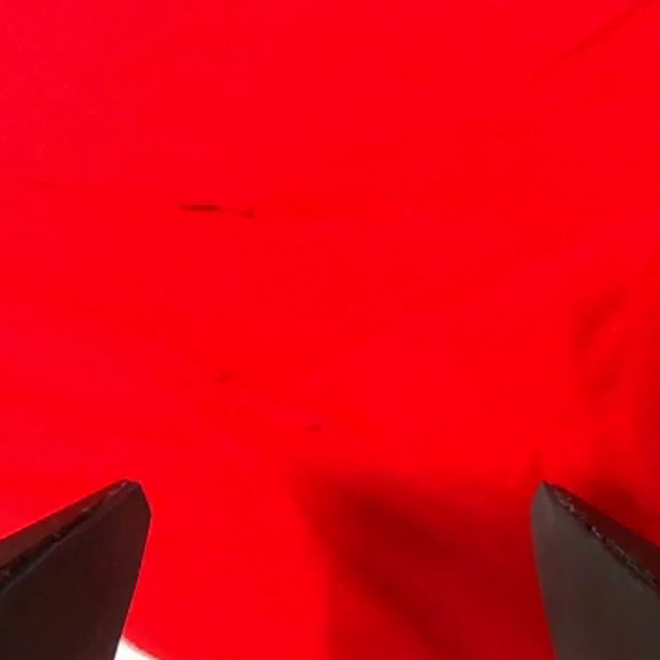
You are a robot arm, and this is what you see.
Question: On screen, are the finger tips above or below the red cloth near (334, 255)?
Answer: below

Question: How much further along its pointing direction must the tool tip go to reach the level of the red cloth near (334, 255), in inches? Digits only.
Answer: 3.4

